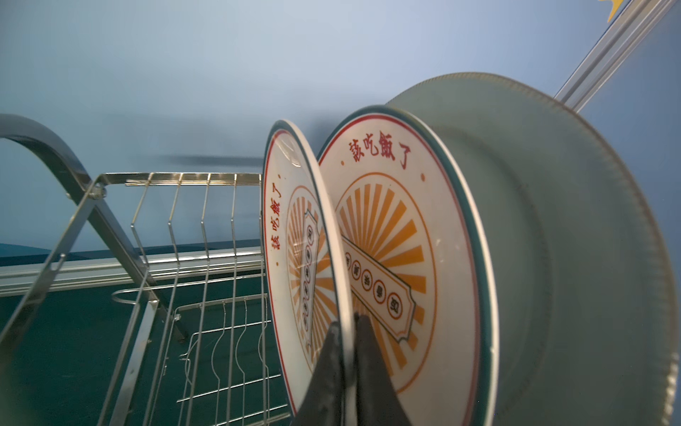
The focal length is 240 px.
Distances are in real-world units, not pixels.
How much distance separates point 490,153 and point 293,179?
0.115m

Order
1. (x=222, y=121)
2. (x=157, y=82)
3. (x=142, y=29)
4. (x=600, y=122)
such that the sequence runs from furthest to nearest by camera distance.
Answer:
(x=600, y=122), (x=222, y=121), (x=157, y=82), (x=142, y=29)

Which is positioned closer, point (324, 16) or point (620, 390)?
point (620, 390)

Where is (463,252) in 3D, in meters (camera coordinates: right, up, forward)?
(0.044, -0.020, 0.087)

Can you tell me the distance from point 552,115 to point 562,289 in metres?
0.062

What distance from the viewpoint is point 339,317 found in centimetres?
7.8

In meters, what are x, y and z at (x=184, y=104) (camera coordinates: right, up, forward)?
(-0.190, 0.101, 0.287)

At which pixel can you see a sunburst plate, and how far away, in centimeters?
(294, 240), 17.8 centimeters

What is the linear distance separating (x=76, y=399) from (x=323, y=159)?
49.0 centimetres

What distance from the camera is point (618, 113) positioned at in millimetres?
383

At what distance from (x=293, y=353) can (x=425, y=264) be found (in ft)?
0.436

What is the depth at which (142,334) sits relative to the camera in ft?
0.926

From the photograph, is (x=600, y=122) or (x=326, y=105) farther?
(x=600, y=122)

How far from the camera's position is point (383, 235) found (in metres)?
0.142

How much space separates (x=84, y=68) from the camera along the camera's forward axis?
0.242 meters

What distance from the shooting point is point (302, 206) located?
16.0 cm

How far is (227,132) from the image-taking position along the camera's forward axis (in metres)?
0.323

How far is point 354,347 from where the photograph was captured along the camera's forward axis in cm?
7.7
